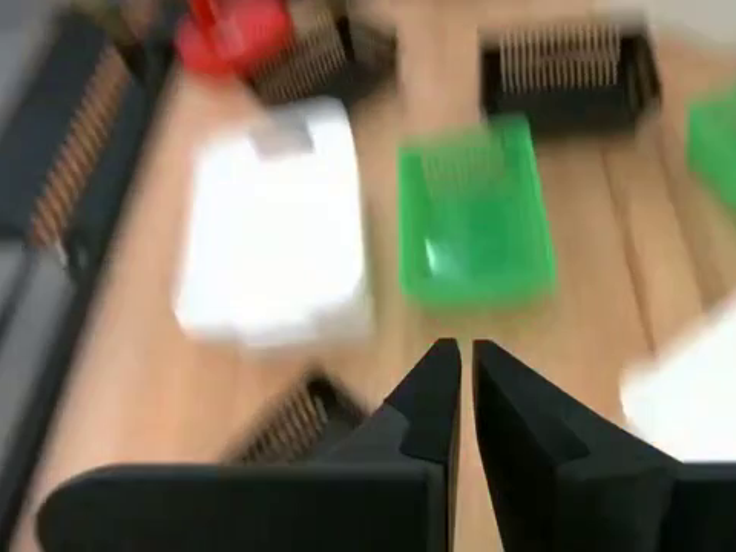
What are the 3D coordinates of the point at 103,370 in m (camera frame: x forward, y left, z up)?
(0.473, 0.238, -0.086)

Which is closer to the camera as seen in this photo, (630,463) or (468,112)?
(630,463)

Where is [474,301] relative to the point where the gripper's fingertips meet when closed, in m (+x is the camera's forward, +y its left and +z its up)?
(0.281, -0.064, 0.000)

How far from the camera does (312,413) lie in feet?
1.225

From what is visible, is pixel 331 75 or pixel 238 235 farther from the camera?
pixel 331 75

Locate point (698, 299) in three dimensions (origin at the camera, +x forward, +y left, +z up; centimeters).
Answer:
(36.8, -26.3, -1.9)

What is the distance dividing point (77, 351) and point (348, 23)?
45.9 cm

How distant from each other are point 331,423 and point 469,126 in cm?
32.8

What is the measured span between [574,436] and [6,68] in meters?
3.124

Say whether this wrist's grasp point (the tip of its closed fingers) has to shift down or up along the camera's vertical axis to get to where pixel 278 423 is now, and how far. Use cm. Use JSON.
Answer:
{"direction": "down", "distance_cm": 8.5}

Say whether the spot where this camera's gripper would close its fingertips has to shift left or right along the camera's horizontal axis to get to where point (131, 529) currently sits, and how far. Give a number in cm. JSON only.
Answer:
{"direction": "left", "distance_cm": 3.9}

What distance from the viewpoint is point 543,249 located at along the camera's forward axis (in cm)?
37.2

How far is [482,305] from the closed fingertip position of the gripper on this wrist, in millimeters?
310

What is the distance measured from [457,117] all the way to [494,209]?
0.131 m

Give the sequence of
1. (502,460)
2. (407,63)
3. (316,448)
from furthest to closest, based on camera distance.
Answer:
1. (407,63)
2. (316,448)
3. (502,460)

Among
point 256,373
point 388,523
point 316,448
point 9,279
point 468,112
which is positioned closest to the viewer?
point 388,523

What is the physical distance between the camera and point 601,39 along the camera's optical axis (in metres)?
0.463

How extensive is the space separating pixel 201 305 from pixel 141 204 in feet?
0.770

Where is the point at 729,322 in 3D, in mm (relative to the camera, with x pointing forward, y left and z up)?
(309, -243, -31)

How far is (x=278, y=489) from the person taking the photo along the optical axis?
0.036 metres

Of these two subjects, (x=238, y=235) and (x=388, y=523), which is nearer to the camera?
(x=388, y=523)

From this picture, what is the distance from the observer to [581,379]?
0.363m

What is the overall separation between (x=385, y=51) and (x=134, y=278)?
365 mm

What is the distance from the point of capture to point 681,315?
36.7 centimetres

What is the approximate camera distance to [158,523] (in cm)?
3.8

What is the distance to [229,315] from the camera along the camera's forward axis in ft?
1.225

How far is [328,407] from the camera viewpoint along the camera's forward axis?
14.85 inches
